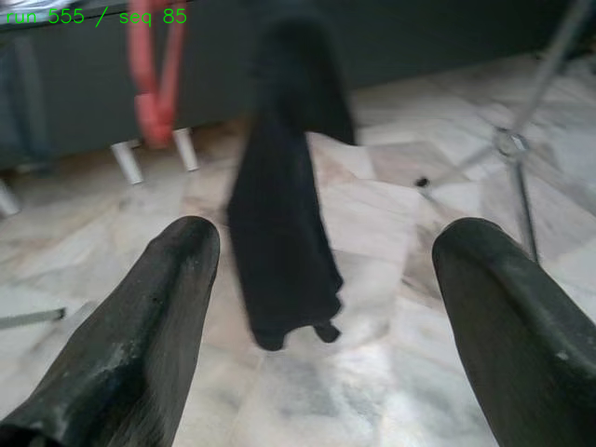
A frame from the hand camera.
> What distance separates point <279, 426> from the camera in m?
0.715 metres
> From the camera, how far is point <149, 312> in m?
0.062 metres
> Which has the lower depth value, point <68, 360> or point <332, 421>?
point <68, 360>
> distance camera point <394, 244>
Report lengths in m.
0.996 metres
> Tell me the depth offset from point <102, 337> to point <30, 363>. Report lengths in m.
0.757 metres
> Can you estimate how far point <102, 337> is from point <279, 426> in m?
0.753 metres
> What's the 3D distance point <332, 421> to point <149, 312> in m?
0.753 metres
